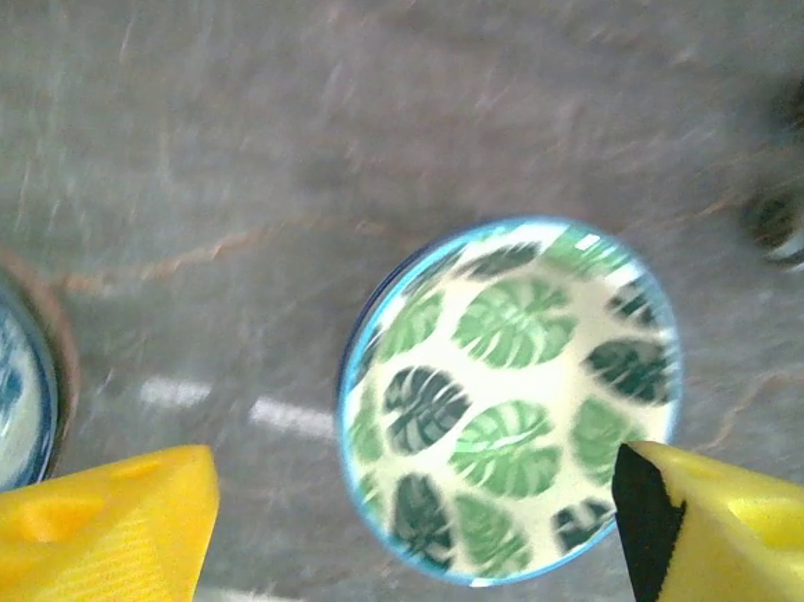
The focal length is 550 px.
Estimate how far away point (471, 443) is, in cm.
22.3
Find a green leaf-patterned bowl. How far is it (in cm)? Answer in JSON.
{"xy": [510, 396], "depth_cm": 22.7}
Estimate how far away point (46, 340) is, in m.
0.16
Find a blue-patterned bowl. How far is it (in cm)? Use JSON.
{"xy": [2, 353], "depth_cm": 19.0}
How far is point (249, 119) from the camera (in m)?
0.22
